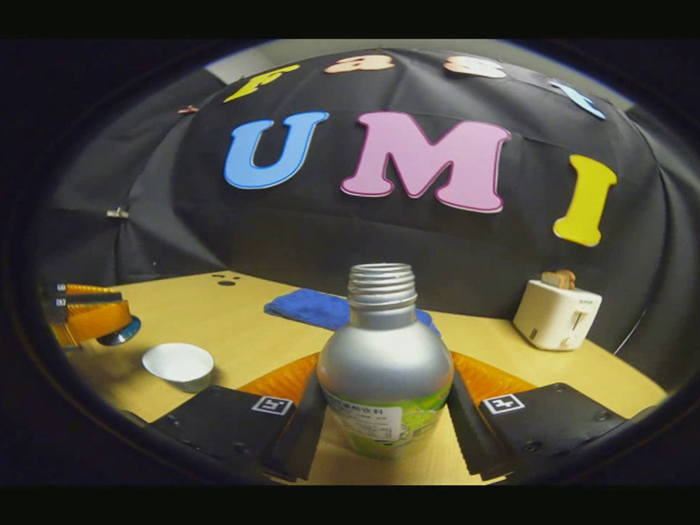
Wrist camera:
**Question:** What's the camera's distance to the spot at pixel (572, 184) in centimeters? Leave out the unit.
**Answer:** 34.4

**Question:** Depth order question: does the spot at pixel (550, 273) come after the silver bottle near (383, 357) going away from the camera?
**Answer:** Yes.

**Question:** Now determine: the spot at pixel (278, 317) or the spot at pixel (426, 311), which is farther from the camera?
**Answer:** spot at pixel (426, 311)

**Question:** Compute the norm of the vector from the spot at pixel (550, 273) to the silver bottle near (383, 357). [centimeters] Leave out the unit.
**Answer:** 57.6

